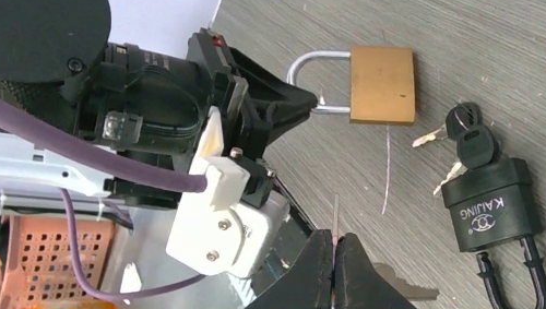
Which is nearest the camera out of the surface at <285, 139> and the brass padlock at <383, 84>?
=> brass padlock at <383, 84>
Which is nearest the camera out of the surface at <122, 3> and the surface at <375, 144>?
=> surface at <375, 144>
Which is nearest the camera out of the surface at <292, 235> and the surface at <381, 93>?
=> surface at <381, 93>
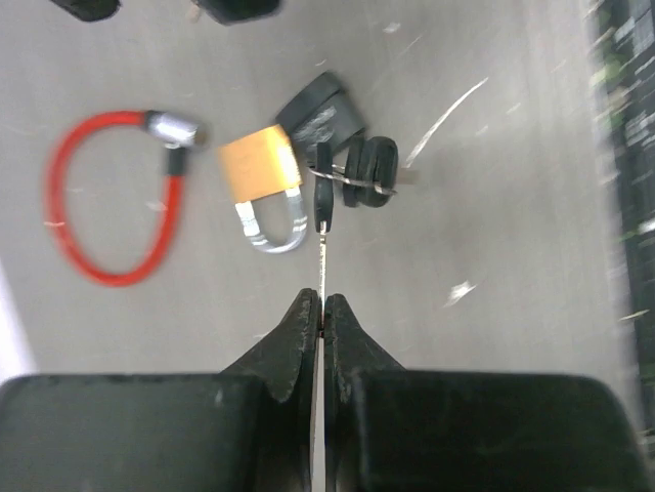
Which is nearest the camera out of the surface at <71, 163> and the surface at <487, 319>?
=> surface at <487, 319>
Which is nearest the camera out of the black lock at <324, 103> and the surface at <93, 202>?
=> black lock at <324, 103>
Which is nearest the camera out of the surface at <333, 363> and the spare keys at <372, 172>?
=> surface at <333, 363>
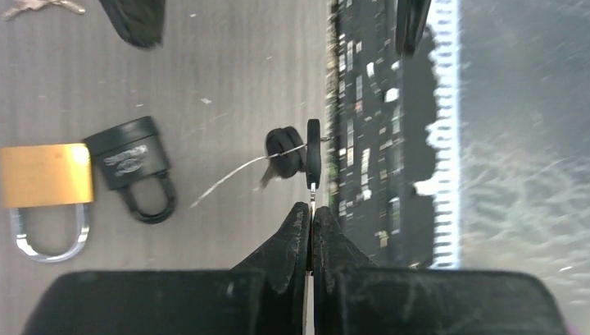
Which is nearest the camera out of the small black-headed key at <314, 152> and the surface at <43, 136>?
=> small black-headed key at <314, 152>
